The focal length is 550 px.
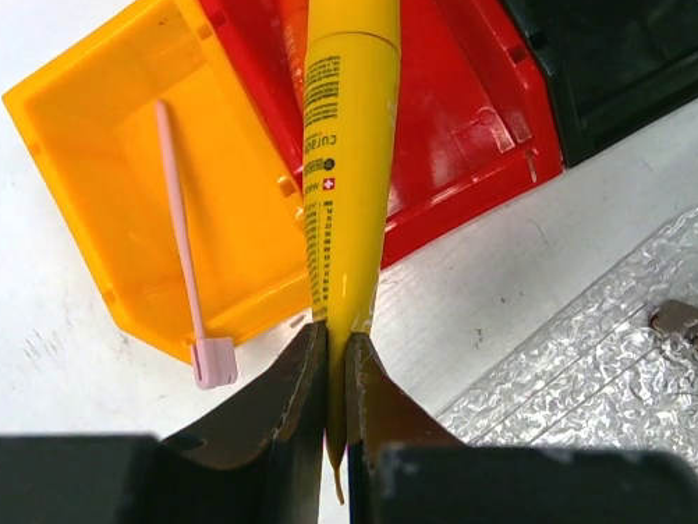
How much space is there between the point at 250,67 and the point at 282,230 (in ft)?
0.354

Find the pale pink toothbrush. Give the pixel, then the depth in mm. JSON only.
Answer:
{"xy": [180, 230], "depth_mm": 325}

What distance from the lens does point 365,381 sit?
102mm

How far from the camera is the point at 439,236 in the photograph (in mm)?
298

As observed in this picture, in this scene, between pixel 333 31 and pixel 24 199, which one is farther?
pixel 24 199

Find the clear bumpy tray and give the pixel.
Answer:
(595,356)

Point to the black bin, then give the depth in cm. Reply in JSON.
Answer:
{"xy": [637, 21], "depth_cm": 29.9}

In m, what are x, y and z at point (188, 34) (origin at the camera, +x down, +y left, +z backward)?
(-0.127, 0.089, -0.309)

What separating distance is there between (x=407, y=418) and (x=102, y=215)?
0.888 ft

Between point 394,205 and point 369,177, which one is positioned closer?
point 369,177

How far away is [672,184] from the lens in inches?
11.92

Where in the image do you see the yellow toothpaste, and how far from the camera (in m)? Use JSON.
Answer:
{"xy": [347, 147], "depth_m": 0.150}

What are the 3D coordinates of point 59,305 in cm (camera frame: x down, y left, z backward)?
(3.1, 20.3, -38.3)

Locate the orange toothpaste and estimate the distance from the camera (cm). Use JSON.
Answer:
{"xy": [290, 0], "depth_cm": 30.6}

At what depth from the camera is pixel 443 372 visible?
0.333 meters

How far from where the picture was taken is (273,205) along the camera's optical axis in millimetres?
347

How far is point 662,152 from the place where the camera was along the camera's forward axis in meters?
0.303

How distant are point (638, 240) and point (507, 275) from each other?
7.5cm

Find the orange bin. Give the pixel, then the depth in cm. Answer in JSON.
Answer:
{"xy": [94, 147], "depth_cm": 32.5}

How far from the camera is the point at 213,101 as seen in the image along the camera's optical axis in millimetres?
348

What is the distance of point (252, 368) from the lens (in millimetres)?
357

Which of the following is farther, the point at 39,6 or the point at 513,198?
the point at 39,6

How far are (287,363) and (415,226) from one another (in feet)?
0.623
